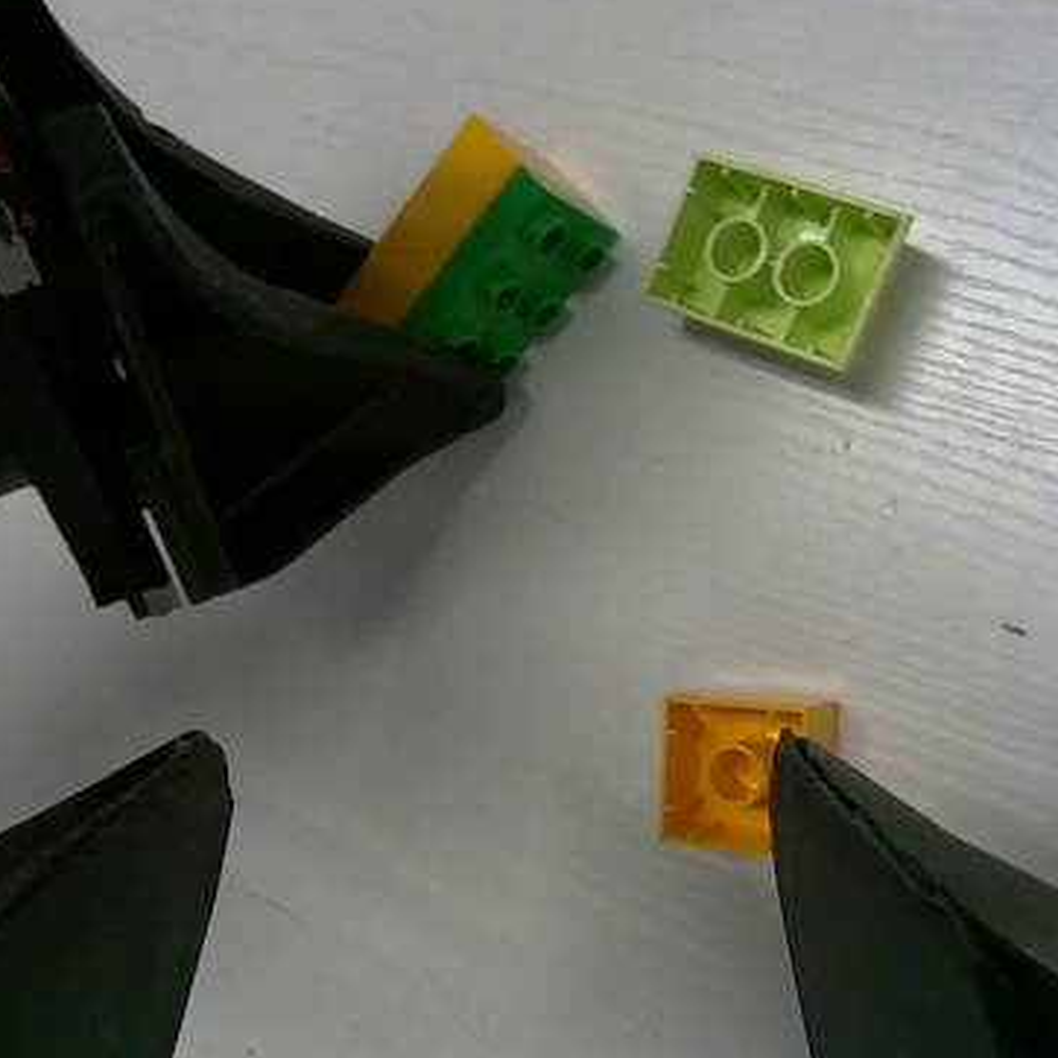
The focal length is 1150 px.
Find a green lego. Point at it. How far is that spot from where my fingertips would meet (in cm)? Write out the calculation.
Where the fingertips would meet: at (498, 761), depth ≈ 14.9 cm
Green lego: at (770, 258), depth ≈ 23.1 cm
Forward = object depth - fingertip depth = 23.1 - 14.9 = 8.2 cm
Right of the fingertips ≈ 5.1 cm
Down from the fingertips ≈ -9.2 cm
Straight-line distance = √(forward² + right² + down²) = √(8.2² + 5.1² + (-9.2)²) = 13.3 cm
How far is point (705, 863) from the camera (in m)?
0.26
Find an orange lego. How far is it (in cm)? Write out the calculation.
Location: (717, 740)
Opposite edges: (745, 854), (752, 700)
Span in the image = √((752 - 745)² + (854 - 700)²) = 154 px
Real span ≈ 3.2 cm
Distance from the camera = focal length · real span / span in the image = 1150 · 3.2 / 154 = 23.9 cm
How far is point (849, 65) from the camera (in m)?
0.24
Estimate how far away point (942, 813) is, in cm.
23.6
